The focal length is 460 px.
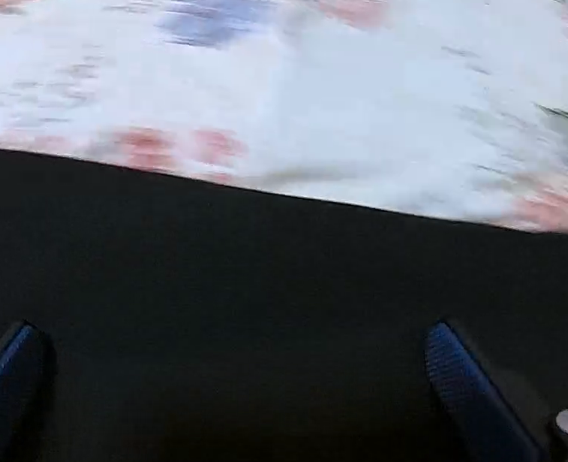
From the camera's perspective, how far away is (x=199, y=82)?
194 mm

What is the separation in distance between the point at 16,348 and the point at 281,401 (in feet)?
0.203

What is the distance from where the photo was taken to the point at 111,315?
0.349 ft

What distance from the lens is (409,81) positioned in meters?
0.205

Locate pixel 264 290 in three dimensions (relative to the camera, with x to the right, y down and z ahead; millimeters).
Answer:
(-5, 15, 114)

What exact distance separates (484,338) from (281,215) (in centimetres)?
6.6

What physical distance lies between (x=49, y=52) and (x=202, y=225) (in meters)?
0.150

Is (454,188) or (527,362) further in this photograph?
(454,188)

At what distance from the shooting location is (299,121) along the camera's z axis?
183mm

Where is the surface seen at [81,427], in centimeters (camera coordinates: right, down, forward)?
(-4.5, 4.6, 9.3)

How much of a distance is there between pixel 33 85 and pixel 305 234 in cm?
14.9

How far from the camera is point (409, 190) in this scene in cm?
16.5

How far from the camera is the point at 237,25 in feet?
0.749

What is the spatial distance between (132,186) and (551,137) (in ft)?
0.610

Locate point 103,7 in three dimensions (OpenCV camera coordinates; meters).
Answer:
(-0.103, -0.129, 0.231)

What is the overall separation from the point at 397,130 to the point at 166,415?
14.0 cm

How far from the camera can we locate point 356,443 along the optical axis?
0.099 metres

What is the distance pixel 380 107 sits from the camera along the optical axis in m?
0.192

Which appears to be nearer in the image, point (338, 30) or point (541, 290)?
point (541, 290)

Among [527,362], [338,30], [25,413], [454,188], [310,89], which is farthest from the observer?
[338,30]

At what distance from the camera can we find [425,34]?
0.760ft

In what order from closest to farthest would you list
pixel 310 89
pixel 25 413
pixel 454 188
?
pixel 25 413
pixel 454 188
pixel 310 89

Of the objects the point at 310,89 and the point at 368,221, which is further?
the point at 310,89
